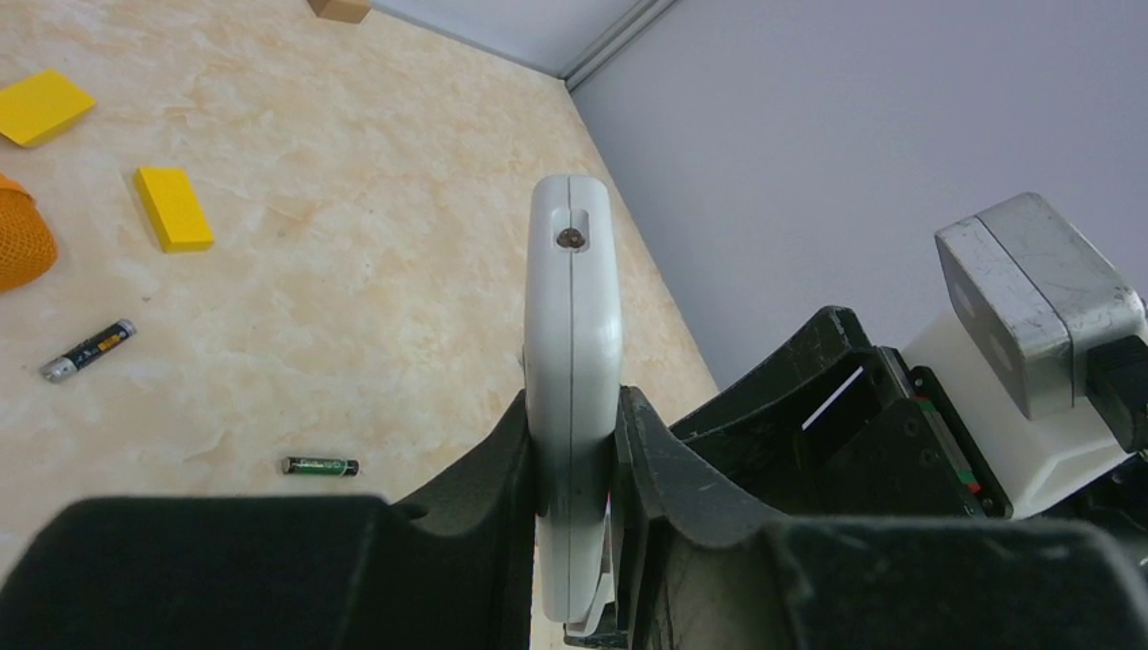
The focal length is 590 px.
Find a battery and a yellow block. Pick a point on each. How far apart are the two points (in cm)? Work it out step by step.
Battery: at (113, 335), depth ≈ 29.1 cm
Yellow block: at (178, 217), depth ≈ 33.9 cm
Difference in the image plane ≈ 6.8 cm
Depth difference = 33.9 - 29.1 = 4.8 cm
Straight-line distance = √(difference in the image plane² + depth difference²) = √(6.8² + 4.8²) = 8.3 cm
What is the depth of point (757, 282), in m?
0.840
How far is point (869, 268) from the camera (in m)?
0.762
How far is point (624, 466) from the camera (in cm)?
10.8
